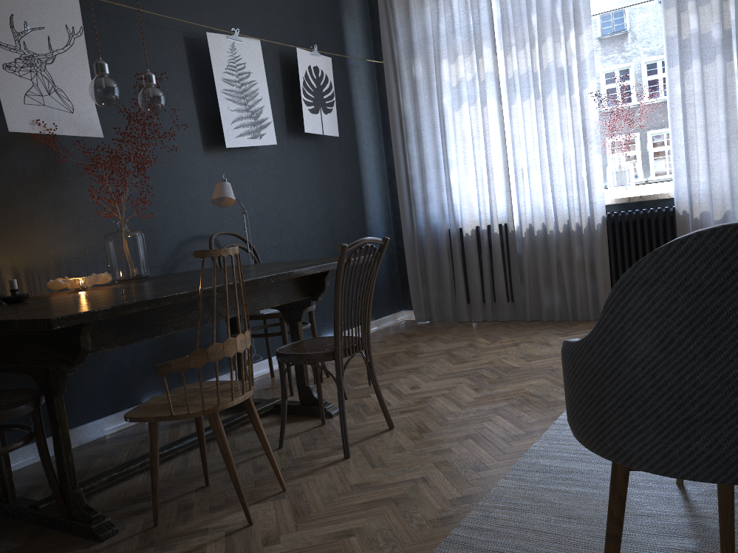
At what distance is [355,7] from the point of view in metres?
5.30

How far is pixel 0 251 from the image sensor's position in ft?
9.28

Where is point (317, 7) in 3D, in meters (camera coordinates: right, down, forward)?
(-0.38, -1.99, 4.86)

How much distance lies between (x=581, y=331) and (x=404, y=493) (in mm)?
2577

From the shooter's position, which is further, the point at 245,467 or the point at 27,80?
the point at 27,80

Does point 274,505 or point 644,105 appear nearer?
point 274,505

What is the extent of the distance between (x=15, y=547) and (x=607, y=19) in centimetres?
468

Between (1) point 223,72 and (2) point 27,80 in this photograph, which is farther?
(1) point 223,72

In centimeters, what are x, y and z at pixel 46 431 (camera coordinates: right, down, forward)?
(-145, 70, 295)

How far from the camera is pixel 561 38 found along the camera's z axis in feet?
14.7

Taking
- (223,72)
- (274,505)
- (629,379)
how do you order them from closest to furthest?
(629,379) < (274,505) < (223,72)

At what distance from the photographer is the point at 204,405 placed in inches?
77.1

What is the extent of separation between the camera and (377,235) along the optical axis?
17.7ft

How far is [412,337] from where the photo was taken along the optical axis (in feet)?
15.6

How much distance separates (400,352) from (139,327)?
232 centimetres

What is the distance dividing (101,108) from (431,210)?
2681 mm

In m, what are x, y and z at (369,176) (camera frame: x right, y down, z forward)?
(0.01, -0.82, 5.34)

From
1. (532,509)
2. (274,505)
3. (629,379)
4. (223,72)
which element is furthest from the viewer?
(223,72)

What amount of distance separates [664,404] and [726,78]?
139 inches

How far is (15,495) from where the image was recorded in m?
2.31

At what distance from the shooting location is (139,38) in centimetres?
350

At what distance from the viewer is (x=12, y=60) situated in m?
2.82

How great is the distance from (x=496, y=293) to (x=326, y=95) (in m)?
1.92
